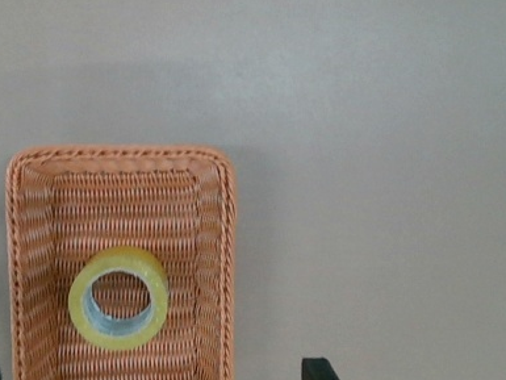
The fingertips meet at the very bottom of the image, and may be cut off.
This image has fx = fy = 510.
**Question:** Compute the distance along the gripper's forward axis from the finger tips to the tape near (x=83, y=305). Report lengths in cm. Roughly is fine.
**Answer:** 40 cm

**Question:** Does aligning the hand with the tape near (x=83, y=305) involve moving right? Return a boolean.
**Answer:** false

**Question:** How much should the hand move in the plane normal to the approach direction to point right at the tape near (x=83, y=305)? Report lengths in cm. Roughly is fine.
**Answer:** left 10 cm, down 12 cm

